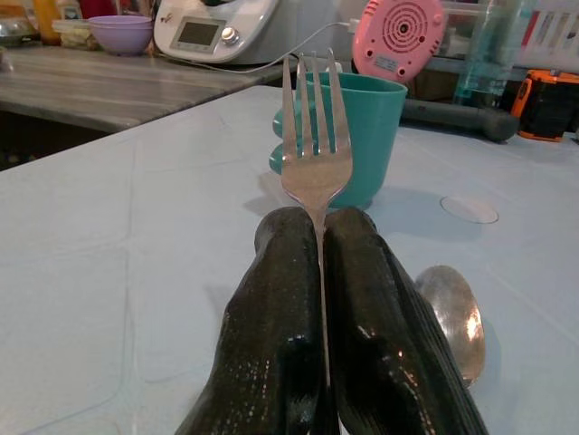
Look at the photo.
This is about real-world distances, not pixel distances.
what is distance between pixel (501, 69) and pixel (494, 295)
~46 cm
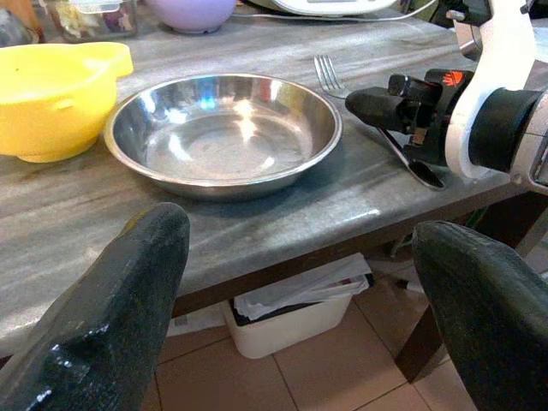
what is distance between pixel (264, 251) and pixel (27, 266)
~13 cm
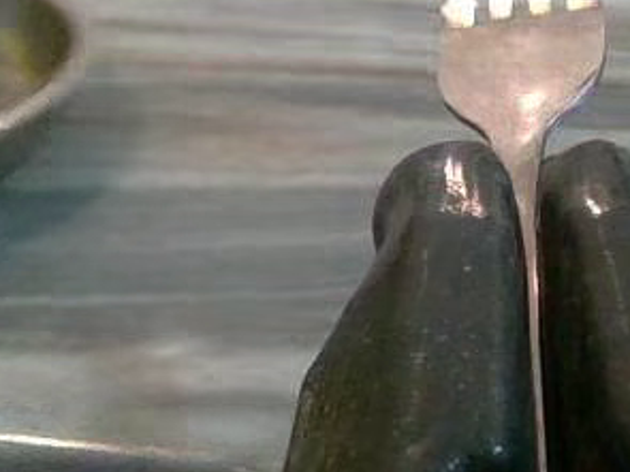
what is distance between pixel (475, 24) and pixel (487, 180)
~4 cm
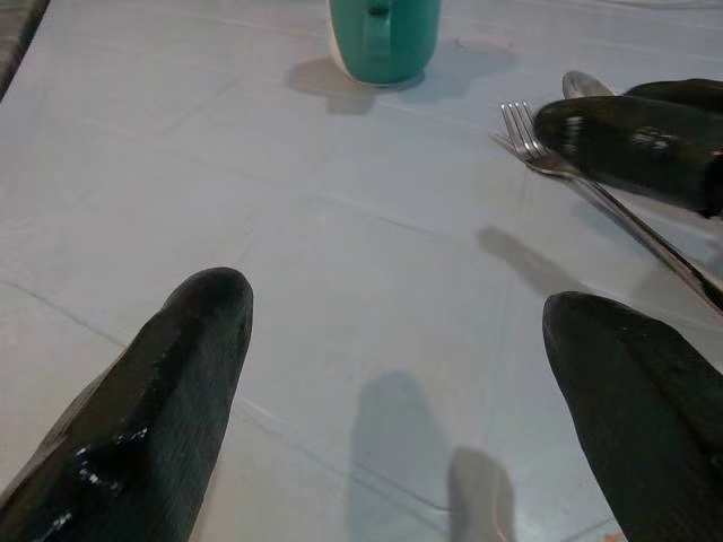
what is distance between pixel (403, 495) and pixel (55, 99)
~34 cm
